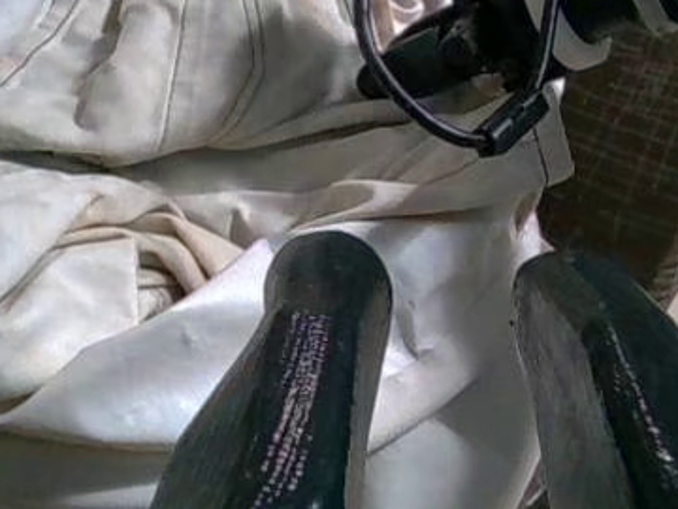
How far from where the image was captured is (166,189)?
36.0 cm

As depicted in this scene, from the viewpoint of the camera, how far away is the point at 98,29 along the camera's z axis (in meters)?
0.385

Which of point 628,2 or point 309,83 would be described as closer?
point 628,2

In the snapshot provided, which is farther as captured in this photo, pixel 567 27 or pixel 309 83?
pixel 309 83

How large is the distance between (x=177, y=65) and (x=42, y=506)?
195 mm

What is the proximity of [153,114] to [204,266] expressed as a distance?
7.6cm

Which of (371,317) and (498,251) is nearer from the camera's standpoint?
(371,317)

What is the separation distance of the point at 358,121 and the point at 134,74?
0.109 metres

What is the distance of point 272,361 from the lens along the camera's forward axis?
0.230 ft

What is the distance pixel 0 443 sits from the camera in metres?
0.275

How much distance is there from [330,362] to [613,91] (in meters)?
0.491

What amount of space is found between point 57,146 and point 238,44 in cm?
9.5

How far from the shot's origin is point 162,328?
0.268m

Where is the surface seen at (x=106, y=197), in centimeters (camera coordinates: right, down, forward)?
(-9.6, -2.4, 32.1)

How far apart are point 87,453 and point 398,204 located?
0.474 ft

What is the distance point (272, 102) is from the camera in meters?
0.376

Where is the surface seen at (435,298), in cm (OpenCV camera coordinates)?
(3.9, 1.8, 30.9)

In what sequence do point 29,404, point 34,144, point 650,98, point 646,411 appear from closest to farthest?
point 646,411 < point 29,404 < point 34,144 < point 650,98

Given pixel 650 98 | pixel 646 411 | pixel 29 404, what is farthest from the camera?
pixel 650 98

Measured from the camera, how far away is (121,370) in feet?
0.864

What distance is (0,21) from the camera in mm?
378

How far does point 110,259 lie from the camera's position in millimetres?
292

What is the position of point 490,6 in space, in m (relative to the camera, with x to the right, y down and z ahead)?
(0.062, -0.101, 0.304)
